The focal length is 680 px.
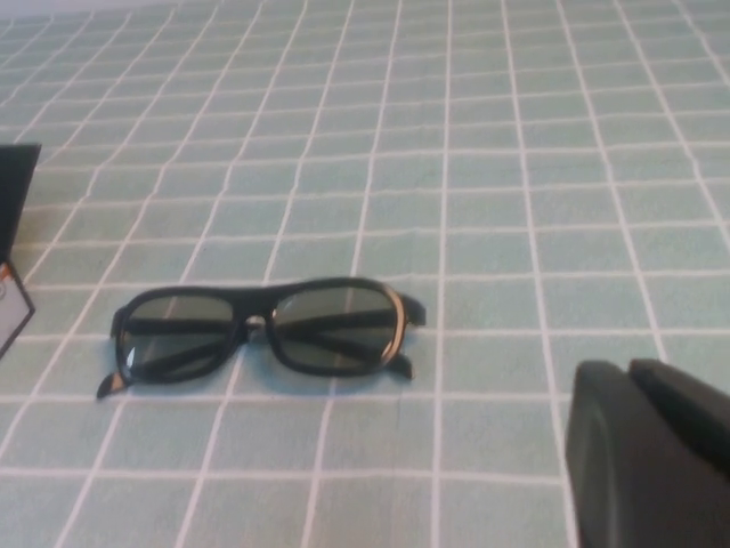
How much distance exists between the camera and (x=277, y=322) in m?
0.322

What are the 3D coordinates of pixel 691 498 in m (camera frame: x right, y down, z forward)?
(0.037, 0.024, 0.076)

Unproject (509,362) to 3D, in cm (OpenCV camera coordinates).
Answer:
(6.9, 3.6, 30.7)

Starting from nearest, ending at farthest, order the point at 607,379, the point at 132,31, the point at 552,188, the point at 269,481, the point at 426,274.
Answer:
the point at 607,379 → the point at 269,481 → the point at 426,274 → the point at 552,188 → the point at 132,31

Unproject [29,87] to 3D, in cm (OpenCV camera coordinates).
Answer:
(-29.1, -17.3, 61.7)

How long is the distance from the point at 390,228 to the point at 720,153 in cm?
20.2

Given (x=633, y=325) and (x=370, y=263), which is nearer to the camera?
(x=633, y=325)

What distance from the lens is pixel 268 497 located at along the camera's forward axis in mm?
269

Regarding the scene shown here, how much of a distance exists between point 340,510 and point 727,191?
0.280 meters

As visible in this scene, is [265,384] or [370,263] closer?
[265,384]

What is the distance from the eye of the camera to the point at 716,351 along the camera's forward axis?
299 mm

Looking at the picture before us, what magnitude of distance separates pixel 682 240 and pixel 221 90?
371mm

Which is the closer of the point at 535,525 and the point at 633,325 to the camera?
the point at 535,525

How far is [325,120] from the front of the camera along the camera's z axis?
1.649ft

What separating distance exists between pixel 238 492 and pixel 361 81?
0.368 metres

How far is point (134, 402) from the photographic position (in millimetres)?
315

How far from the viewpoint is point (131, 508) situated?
0.272m

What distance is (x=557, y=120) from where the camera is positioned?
46.3cm

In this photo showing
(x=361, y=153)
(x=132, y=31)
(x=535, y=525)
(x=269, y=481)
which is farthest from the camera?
(x=132, y=31)

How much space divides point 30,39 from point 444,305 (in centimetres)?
59.3

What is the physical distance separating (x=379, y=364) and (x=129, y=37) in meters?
0.524

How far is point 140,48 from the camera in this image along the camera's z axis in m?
0.656

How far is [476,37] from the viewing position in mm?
583
